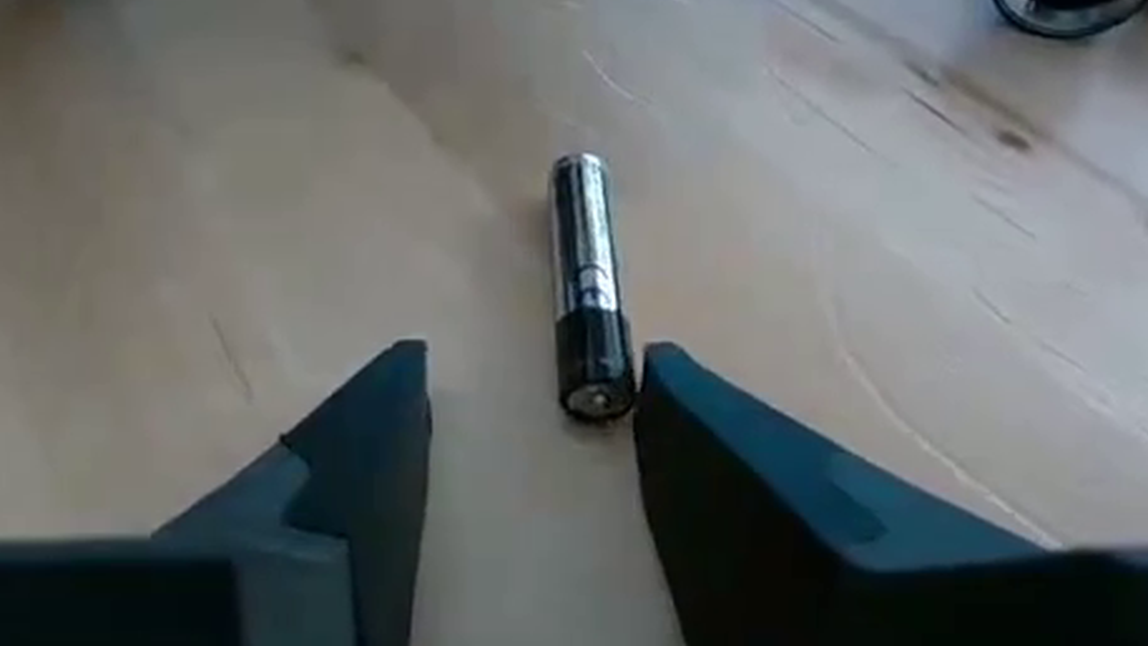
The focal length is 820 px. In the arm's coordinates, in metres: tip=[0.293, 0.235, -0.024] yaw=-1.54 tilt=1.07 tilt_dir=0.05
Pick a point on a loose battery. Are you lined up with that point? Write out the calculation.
Loose battery: pixel (589, 282)
Where the gripper would land, going straight down: (552, 382)
Gap right in the picture ~ 0.005 m
Gap up in the picture ~ 0.010 m
Picture right, in the arm's axes = (cos(yaw), sin(yaw)) = (cos(-1.54), sin(-1.54)) = (0.031, -1.000)
Picture up, in the arm's axes = (-sin(yaw), cos(yaw)) = (1.000, 0.031)
Move = gap right * picture right + gap up * picture up = 0.005 * (0.031, -1.000) + 0.010 * (1.000, 0.031) = (0.010, -0.005) m
New position = tip + move = (0.293, 0.235) + (0.010, -0.005) = (0.303, 0.230) m
Length of the move = sqrt(0.010**2 + (-0.005)**2) = 0.011 m
Lined up (within 0.02 m)? 0.011 < 0.02, so yes
